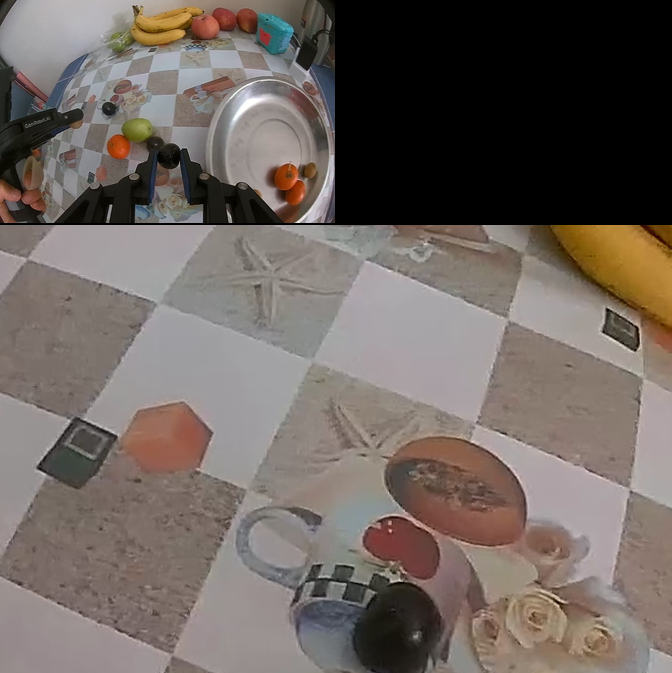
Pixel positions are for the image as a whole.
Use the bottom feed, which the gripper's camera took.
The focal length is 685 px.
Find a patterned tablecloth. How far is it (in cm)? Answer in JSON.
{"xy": [60, 609], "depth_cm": 19.5}
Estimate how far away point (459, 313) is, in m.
0.279
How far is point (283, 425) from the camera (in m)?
0.239
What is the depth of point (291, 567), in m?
0.218
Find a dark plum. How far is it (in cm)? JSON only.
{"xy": [396, 634], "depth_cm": 19.3}
